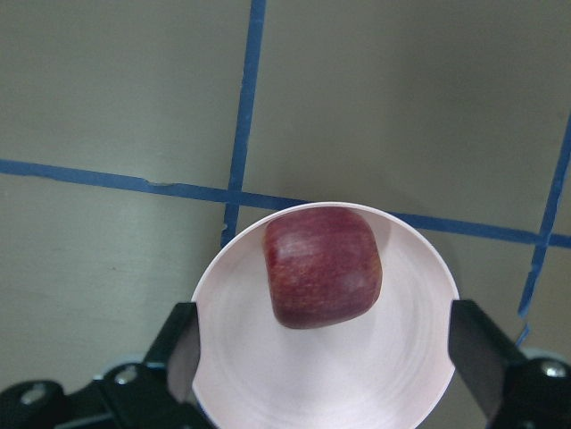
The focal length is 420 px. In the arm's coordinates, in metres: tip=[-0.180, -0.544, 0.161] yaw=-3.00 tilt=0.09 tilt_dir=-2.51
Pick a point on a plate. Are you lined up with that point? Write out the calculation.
Plate: at (376, 370)
Spot straight below the gripper: (306, 263)
Offset right in the image ≈ 0.059 m
Offset up in the image ≈ -0.110 m
Image right, in the arm's axes = (cos(yaw), sin(yaw)) = (cos(-3.00), sin(-3.00)) = (-0.990, -0.141)
Image up, in the arm's axes = (-sin(yaw), cos(yaw)) = (0.141, -0.990)
Move = offset right × image right + offset up × image up = 0.059 × (-0.990, -0.141) + (-0.110) × (0.141, -0.990) = (-0.074, 0.101) m
New position = tip + move = (-0.180, -0.544) + (-0.074, 0.101) = (-0.254, -0.443) m
Length of the move = √((-0.074)² + 0.101²) = 0.125 m
Lined up (within 0.02 m)? 0.125 ≥ 0.02, so no
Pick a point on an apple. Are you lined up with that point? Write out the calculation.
Apple: at (324, 267)
Spot straight below the gripper: (306, 263)
Offset right in the image ≈ 0.009 m
Offset up in the image ≈ -0.002 m
Image right, in the arm's axes = (cos(yaw), sin(yaw)) = (cos(-3.00), sin(-3.00)) = (-0.990, -0.141)
Image up, in the arm's axes = (-sin(yaw), cos(yaw)) = (0.141, -0.990)
Move = offset right × image right + offset up × image up = 0.009 × (-0.990, -0.141) + (-0.002) × (0.141, -0.990) = (-0.009, 0.001) m
New position = tip + move = (-0.180, -0.544) + (-0.009, 0.001) = (-0.189, -0.543) m
Length of the move = √((-0.009)² + 0.001²) = 0.009 m
Lined up (within 0.02 m)? 0.009 < 0.02, so yes
